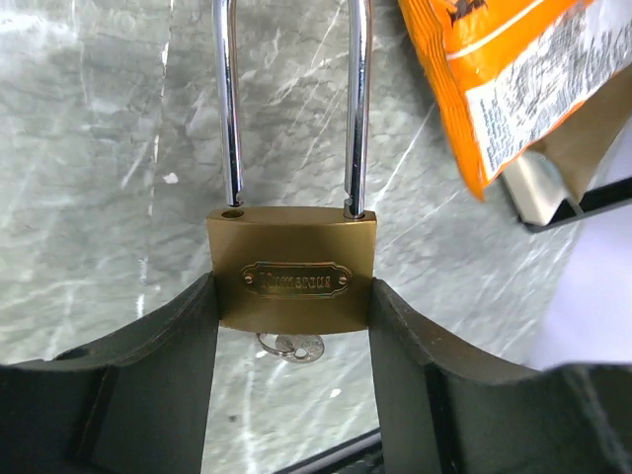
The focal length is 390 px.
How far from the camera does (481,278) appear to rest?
0.428 m

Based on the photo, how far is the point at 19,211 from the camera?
161 millimetres

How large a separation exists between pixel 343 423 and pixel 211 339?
0.968ft

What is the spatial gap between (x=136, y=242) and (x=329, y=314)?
0.113 metres

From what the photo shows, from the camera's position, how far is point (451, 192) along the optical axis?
33.4 cm

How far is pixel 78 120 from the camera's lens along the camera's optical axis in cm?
16.1

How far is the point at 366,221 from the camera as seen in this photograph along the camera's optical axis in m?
0.127

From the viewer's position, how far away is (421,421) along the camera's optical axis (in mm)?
74

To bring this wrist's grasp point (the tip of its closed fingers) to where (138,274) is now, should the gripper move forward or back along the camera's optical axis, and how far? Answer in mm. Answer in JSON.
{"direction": "forward", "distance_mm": 52}

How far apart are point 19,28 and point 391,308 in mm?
165

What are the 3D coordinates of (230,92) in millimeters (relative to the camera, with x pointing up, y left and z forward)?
(47, 27, 122)

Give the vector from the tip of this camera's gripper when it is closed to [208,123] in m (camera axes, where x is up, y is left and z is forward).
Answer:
(0.076, 0.047, 0.044)

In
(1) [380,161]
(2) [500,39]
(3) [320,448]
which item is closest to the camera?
(2) [500,39]

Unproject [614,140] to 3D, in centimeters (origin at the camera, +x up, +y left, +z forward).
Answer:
(8.0, -24.4, 31.1)

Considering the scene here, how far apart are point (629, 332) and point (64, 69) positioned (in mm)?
714

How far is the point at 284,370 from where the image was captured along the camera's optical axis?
29.6 cm

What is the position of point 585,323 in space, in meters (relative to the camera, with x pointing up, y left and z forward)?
(-0.131, -0.422, 0.597)

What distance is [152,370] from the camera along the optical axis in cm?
7.8

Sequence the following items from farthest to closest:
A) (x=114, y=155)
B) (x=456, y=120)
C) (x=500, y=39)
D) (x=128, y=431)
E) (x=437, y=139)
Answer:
(x=437, y=139)
(x=456, y=120)
(x=500, y=39)
(x=114, y=155)
(x=128, y=431)

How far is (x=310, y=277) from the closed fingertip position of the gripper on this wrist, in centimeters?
1.8

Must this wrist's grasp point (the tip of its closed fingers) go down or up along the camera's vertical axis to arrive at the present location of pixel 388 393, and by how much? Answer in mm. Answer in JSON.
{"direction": "down", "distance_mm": 25}

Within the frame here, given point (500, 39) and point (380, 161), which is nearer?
point (500, 39)

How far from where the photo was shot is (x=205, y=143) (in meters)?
0.196

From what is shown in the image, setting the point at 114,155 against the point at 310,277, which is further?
the point at 114,155

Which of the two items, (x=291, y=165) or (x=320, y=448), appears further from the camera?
(x=320, y=448)

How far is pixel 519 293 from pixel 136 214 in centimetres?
48.8

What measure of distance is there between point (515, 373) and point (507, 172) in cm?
31.8
